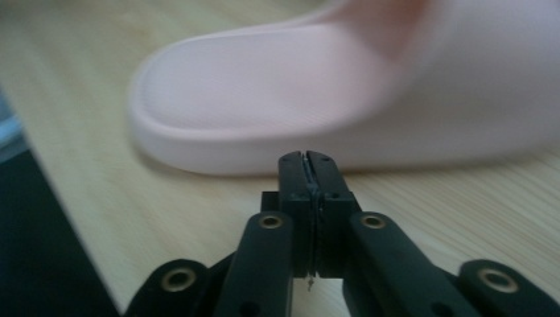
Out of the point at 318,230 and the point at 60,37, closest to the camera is the point at 318,230.
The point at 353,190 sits 13.3cm from the camera.
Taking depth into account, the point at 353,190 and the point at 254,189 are 4.6cm apart.
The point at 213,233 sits 13.1cm from the camera.
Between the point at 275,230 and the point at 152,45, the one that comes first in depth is the point at 275,230.
